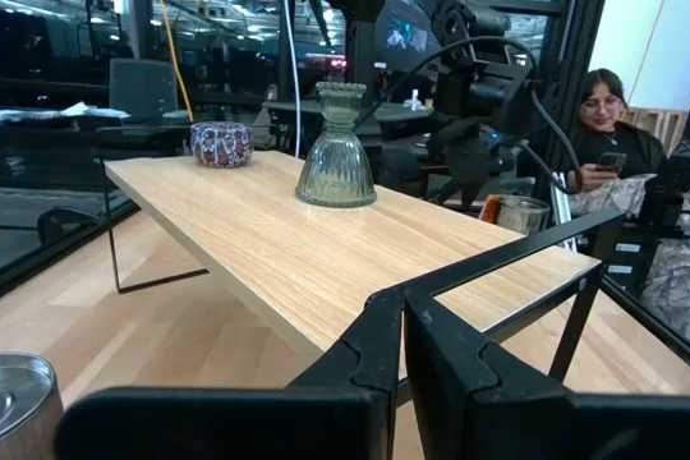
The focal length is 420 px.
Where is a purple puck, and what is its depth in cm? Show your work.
Location: (220, 145)
Opposite edges: (189, 145), (253, 145)
Span in the image = 253 - 189 = 64 px
True span ~ 6.5 cm
Distance = focal length * true span / span in the image = 420 * 6.5 / 64 = 42.7 cm
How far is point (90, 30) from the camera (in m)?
3.213
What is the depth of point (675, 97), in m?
3.375
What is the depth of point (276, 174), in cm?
41.1
